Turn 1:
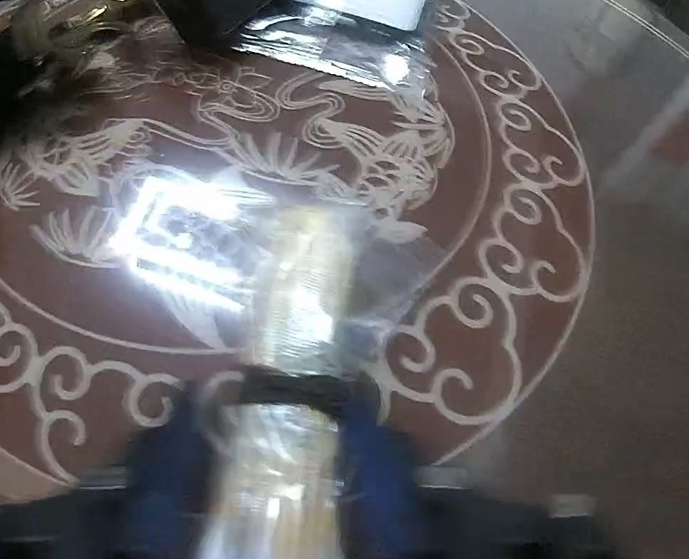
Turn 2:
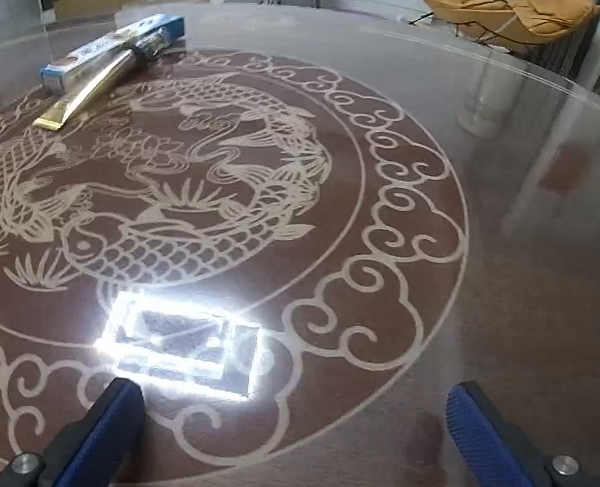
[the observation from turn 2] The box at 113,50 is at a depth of 24.9 centimeters.
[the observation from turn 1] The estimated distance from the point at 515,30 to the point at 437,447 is 23.3 centimeters.
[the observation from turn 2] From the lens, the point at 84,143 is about 19.5 centimeters away.
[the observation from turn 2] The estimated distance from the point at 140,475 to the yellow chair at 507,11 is 187.7 centimeters.
